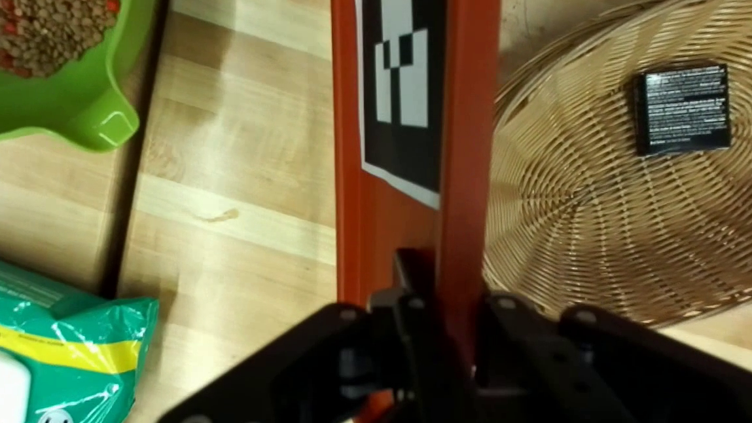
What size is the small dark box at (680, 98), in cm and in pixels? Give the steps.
Physical size ≈ 4.7 cm
Endpoints: (677, 67), (686, 152)
Size in pixels = √((686 − 677)² + (152 − 67)²) = 85 px
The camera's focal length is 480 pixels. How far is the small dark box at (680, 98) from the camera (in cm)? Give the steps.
Depth = focal length × physical size ÷ size in pixels = 480 × 4.7 ÷ 85 = 26.5 cm
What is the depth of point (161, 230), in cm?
33.4
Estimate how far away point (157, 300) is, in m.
0.326
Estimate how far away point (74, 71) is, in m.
0.290
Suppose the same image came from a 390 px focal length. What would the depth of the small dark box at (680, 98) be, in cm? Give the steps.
Depth = focal length × physical size ÷ size in pixels = 390 × 4.7 ÷ 85 = 21.6 cm
